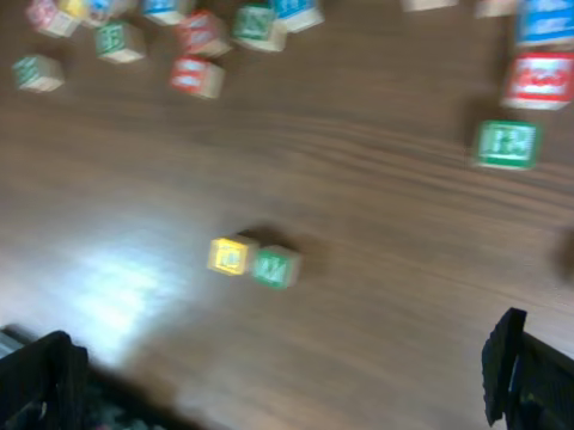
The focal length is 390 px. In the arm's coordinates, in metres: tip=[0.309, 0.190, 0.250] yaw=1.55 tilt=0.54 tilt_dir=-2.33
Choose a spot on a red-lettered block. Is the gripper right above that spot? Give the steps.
Red-lettered block: pixel (197, 75)
Where the gripper would land: (390, 235)
Error right in the image ≈ -0.176 m
Error up in the image ≈ 0.145 m
Image right, in the arm's axes = (cos(yaw), sin(yaw)) = (cos(1.55), sin(1.55)) = (0.021, 1.000)
Image up, in the arm's axes = (-sin(yaw), cos(yaw)) = (-1.000, 0.021)
Move = error right · image right + error up · image up = -0.176 · (0.021, 1.000) + 0.145 · (-1.000, 0.021) = (-0.149, -0.173) m
New position = tip + move = (0.309, 0.190) + (-0.149, -0.173) = (0.160, 0.017) m
Length of the move = √((-0.149)² + (-0.173)²) = 0.228 m
Lined up (within 0.02 m)? 0.228 ≥ 0.02, so no
